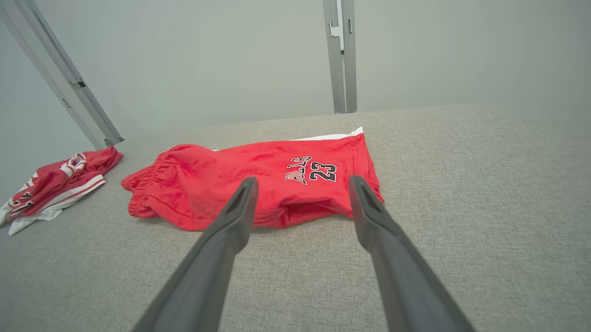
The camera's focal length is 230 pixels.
The picture puts the spot at [268, 160] at a depth of 0.312 m.
From the viewpoint of this photo, the spot at [304, 179] is 0.268 m away.
A straight line from the spot at [304, 179] to the spot at [168, 194] would be 0.169 m long.
From where the picture was taken, the spot at [527, 43] is about 0.559 m away.
Out of the spot at [253, 42] and the spot at [516, 234], the one further from the camera is the spot at [253, 42].
The spot at [253, 42] and the spot at [516, 234] sit about 0.741 m from each other.
